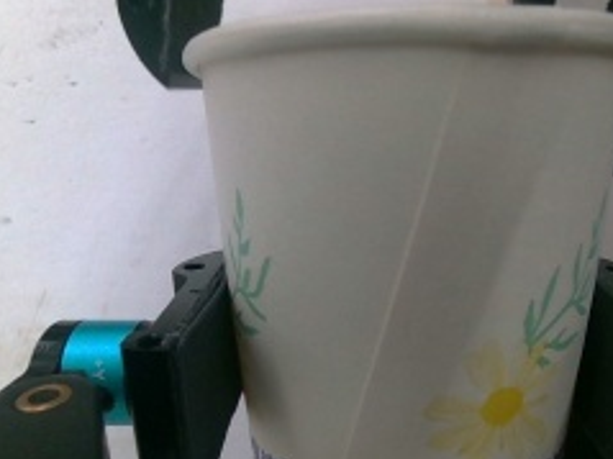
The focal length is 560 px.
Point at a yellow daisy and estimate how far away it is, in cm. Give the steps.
Position in the image: (493, 424)
Edges: (459, 456), (542, 351)
Size in the image = sqrt((542 - 459)^2 + (456 - 351)^2) = 134 px
True size ≈ 1.6 cm
Distance = focal length * true size / size in the image = 560 * 1.6 / 134 = 6.7 cm
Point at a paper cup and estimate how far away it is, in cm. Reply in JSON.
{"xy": [414, 126], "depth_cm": 5.5}
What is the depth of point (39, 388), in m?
0.07
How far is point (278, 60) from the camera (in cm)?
5.8
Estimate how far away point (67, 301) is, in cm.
19.5
